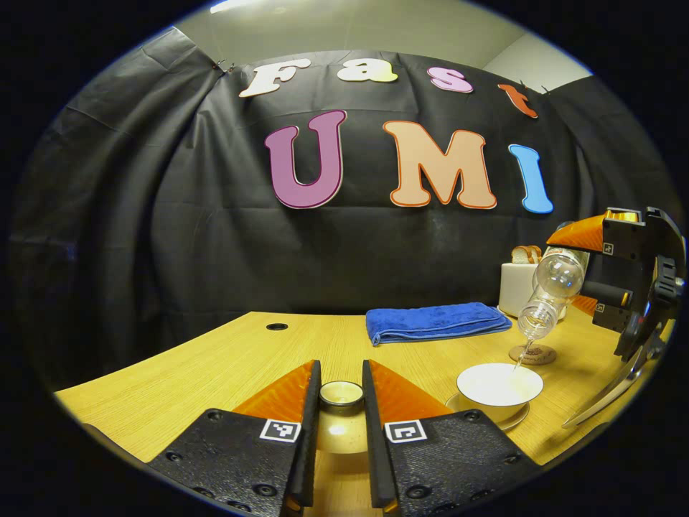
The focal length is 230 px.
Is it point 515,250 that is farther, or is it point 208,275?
point 208,275

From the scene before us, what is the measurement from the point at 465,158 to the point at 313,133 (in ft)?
1.562

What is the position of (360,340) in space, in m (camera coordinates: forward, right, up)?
(0.447, 0.034, -0.193)

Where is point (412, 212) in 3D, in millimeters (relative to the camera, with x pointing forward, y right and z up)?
(614, 191, 148)

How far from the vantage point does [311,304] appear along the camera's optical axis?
0.658 metres

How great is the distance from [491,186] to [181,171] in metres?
0.949

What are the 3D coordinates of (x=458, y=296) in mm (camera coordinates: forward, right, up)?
(618, 340, -126)

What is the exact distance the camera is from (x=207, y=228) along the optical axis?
23.85 inches

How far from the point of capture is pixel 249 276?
66.1 centimetres

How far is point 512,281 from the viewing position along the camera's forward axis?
0.511m

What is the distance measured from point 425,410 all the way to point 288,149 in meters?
0.733

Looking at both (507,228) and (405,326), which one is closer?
(405,326)

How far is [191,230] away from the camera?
557 mm

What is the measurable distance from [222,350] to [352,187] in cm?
56.1

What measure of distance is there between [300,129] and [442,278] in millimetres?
675

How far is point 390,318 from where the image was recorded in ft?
1.724

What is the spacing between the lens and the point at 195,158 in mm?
544

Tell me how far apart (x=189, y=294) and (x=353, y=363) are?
20.13 inches

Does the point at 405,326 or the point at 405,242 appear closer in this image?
the point at 405,326

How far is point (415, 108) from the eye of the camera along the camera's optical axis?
1.967ft

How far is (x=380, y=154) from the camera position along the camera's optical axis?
612 mm
